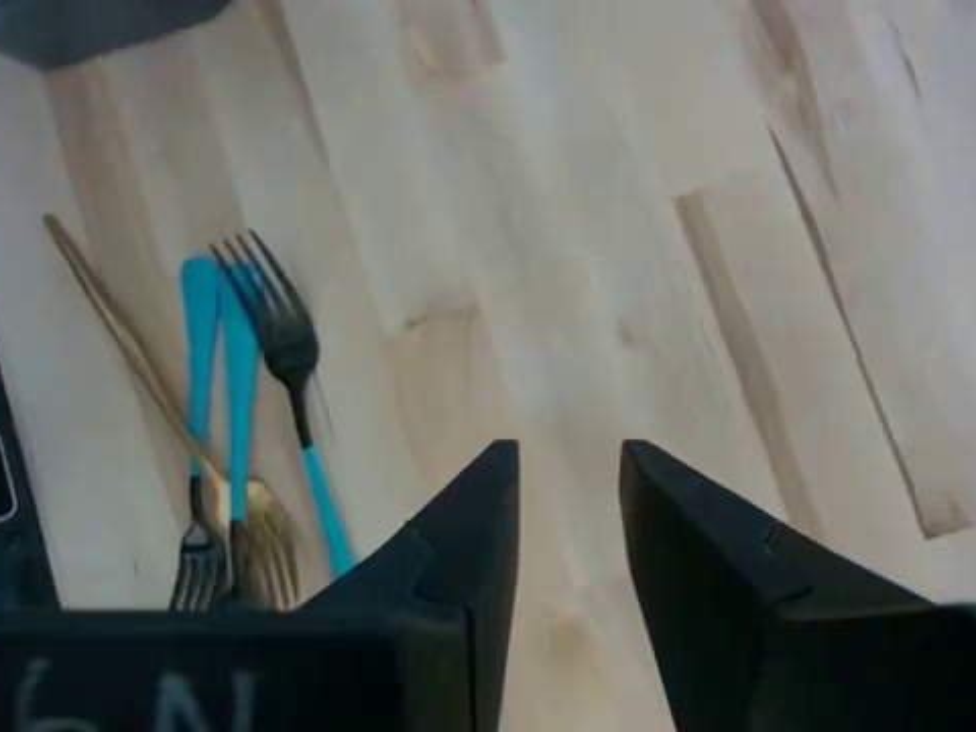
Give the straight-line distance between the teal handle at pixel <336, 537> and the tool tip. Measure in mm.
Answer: Around 200 mm
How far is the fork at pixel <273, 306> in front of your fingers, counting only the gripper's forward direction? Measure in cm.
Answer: Around 18.3 cm
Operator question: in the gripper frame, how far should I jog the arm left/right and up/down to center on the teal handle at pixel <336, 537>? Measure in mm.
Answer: Left 89 mm, down 113 mm
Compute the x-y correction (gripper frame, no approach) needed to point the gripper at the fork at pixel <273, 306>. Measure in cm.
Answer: Left 11.9 cm, down 2.3 cm
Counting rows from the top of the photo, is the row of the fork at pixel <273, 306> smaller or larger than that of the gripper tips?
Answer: Smaller
